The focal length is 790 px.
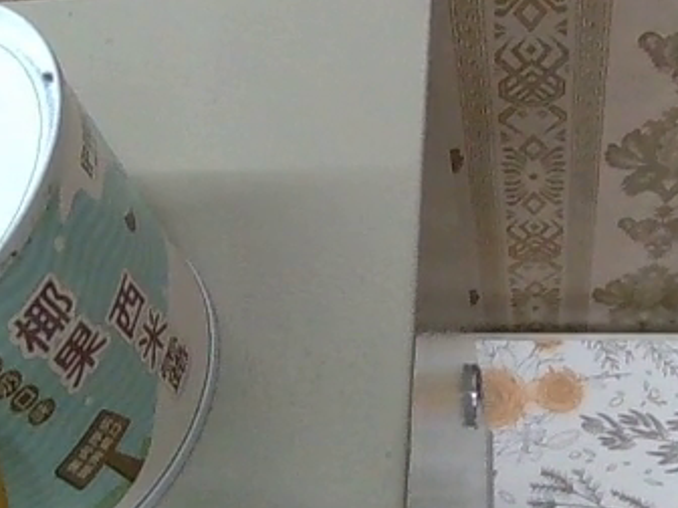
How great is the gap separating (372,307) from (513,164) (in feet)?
0.91

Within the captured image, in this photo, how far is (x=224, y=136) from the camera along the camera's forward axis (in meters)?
0.18

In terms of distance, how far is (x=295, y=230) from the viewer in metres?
0.16

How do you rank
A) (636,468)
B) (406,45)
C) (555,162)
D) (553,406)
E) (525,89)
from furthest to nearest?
1. (553,406)
2. (636,468)
3. (555,162)
4. (525,89)
5. (406,45)

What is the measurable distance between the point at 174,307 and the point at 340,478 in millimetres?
39

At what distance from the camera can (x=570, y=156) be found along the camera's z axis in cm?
39.4

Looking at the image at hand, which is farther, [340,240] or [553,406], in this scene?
[553,406]

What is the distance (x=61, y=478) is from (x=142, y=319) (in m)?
0.02

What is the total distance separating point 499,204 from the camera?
0.43 meters

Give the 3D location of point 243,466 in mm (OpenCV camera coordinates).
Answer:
(-16, 35, 137)

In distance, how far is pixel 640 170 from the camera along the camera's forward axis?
39.6 centimetres

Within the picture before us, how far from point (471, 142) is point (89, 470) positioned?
0.31 m

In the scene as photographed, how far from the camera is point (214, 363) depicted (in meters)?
0.15

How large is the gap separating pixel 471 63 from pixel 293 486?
0.26 metres

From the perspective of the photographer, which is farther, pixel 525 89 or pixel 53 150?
pixel 525 89

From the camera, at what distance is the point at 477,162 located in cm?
40.8

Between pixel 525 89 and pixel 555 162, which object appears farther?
pixel 555 162

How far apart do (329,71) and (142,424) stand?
96 millimetres

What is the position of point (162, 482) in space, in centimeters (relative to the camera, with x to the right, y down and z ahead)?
(-2.9, 3.7, 13.5)

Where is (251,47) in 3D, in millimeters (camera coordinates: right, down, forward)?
(-22, -52, 196)

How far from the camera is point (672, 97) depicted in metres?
0.35

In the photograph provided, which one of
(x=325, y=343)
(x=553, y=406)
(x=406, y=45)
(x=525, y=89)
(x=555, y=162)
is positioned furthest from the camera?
(x=553, y=406)

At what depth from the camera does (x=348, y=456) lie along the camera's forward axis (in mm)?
134
